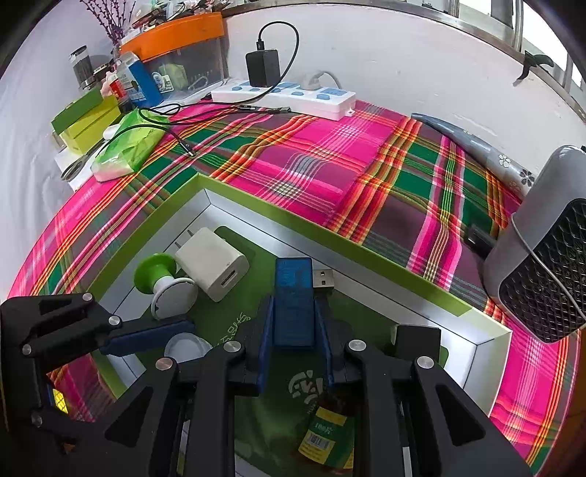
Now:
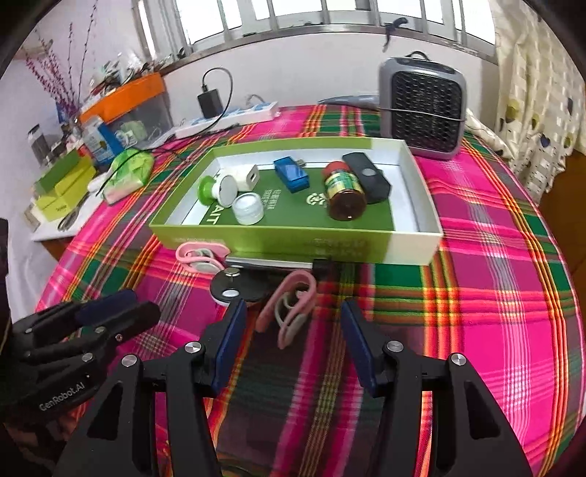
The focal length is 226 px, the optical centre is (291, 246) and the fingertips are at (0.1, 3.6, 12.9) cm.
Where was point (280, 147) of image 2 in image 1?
[303, 229]
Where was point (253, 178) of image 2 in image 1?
[229, 281]
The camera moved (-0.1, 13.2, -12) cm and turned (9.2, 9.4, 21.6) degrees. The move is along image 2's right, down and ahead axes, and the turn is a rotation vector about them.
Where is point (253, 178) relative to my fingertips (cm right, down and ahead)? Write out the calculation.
Same point in image 1: (229, 281)
Lens distortion: small
With the camera's turn undone = (229, 281) rotated by (-9.2, -9.4, -21.6) degrees = (210, 352)
Parallax in y = 352 - 178 = 174 px
Pixels from centre = 352 - 246 = 106 px
Depth = (focal length · move down - pixels from centre · move ahead) / parallax = (226 · 13.2 - 106 · (-12)) / 174 = (2983.2 - (-1272)) / 174 = 4255.2 / 174 = 24.5 cm
Right of the camera ≈ -4.3 cm
Down from the camera ≈ -7.6 cm
From the fingertips = (right, down, depth) - fingertips = (-4.3, -7.6, 24.5) - (0.1, 3.6, 12.9) = (-4.4, -11.2, 11.6) cm
Between the fingers? no
